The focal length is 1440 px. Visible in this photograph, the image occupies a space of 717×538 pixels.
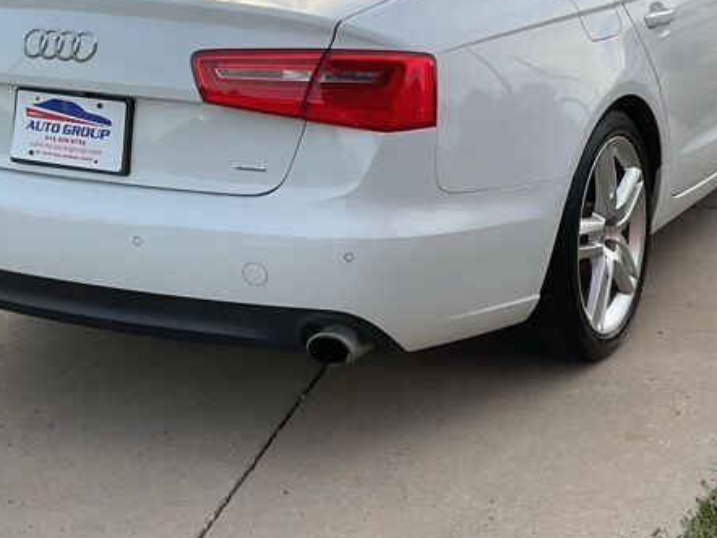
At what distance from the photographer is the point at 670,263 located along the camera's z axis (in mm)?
5264

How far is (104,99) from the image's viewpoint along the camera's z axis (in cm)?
370

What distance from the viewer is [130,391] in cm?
430

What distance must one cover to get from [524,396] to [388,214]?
91 centimetres

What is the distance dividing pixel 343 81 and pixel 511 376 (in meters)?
1.24

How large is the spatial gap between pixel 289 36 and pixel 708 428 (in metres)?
1.54

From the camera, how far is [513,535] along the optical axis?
3.42m

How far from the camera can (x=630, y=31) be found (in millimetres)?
4357

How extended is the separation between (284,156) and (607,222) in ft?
4.00

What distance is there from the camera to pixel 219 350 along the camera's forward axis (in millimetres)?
4575

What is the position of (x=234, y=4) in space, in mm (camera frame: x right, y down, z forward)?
(-309, -661, 3591)

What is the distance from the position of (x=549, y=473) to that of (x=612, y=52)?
1.31m

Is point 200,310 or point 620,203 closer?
point 200,310

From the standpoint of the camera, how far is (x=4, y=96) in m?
3.88

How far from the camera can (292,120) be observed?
3.52 metres

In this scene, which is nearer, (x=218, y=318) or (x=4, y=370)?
(x=218, y=318)

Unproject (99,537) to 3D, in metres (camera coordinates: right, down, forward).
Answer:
(-0.60, 0.62, 3.50)

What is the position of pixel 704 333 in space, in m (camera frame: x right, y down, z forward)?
(1.11, 0.21, 4.57)

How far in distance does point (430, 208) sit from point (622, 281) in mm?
1079

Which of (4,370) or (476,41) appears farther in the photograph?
(4,370)

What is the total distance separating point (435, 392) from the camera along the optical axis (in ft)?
13.9
